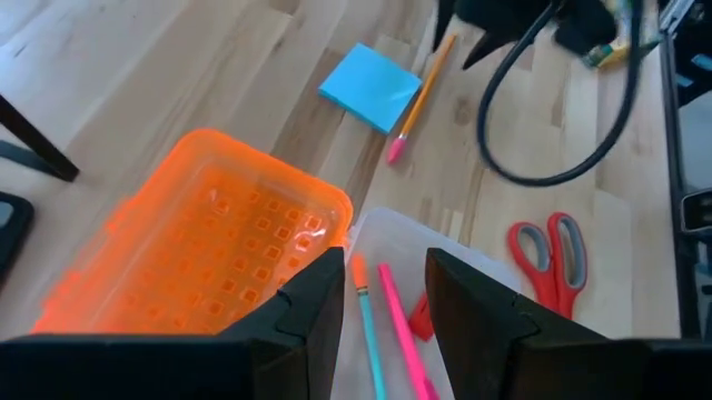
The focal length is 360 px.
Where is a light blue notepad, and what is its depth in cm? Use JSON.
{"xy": [369, 85], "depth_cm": 34.9}
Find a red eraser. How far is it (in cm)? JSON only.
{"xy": [418, 321], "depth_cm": 26.9}
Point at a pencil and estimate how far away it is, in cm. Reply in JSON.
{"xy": [398, 143], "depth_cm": 32.9}
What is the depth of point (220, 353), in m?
0.034
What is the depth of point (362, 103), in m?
0.339
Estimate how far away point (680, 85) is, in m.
0.678
